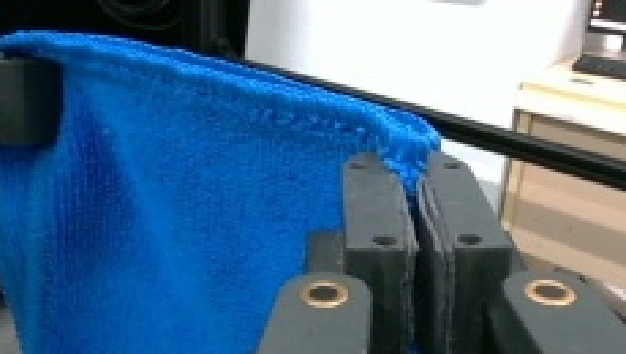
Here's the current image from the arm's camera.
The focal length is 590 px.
What distance separates the blue towel @ (x=167, y=230) from the camera?
about 17.2 cm
What distance separates pixel (x=186, y=344) from the camera?
about 17.5 cm
What distance separates pixel (x=586, y=77) from the camera?
about 132.6 cm
What distance separates pixel (x=417, y=31) from the camera?
about 140.7 cm
What distance separates pixel (x=507, y=110) from the camera?
about 131.4 cm
What distance separates pixel (x=423, y=216) from the camera?
about 9.2 cm
Say the depth of pixel (x=289, y=151).
about 13.2 cm
